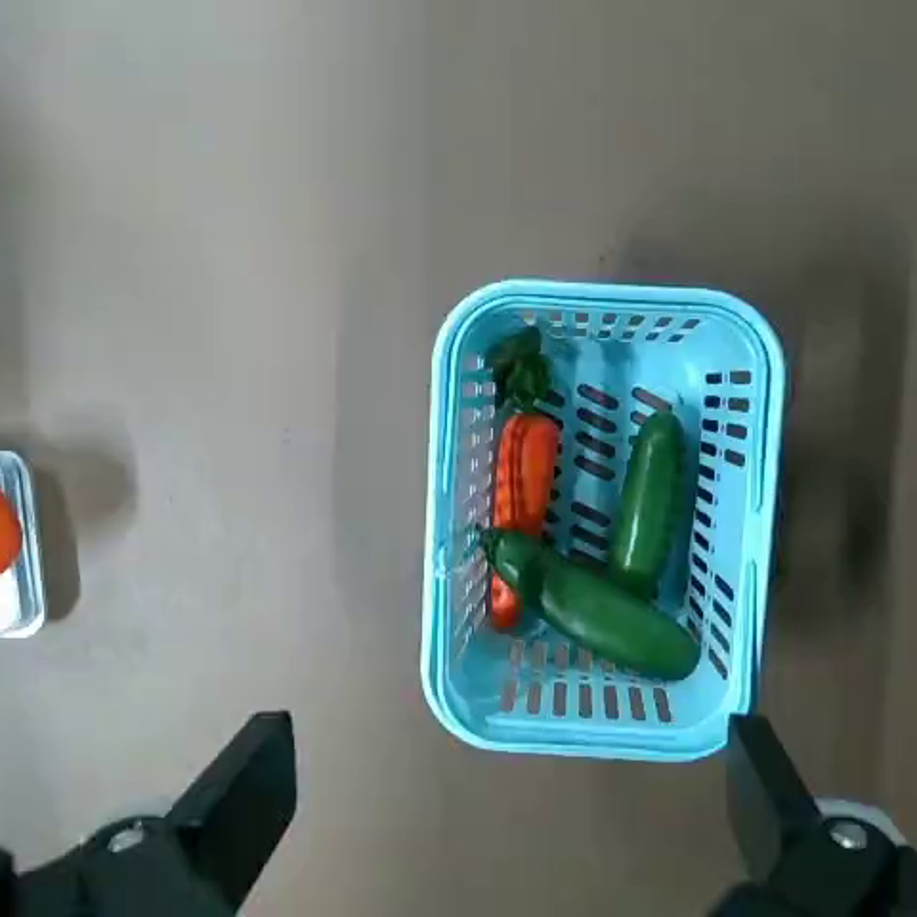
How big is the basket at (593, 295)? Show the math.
Physical size ≈ 27.1 cm
Edge pixels: (589, 756), (613, 285)
Size in pixels = √((613 - 589)² + (756 - 285)²) = 472 px
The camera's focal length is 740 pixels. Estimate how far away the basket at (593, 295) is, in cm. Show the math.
Distance from the camera = focal length · physical size / size in pixels = 740 · 27.1 / 472 = 42.5 cm
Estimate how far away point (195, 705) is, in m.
0.603
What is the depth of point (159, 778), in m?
0.610
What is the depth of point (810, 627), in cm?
58.5
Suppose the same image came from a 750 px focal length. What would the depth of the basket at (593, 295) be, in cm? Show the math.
Distance from the camera = focal length · physical size / size in pixels = 750 · 27.1 / 472 = 43.1 cm
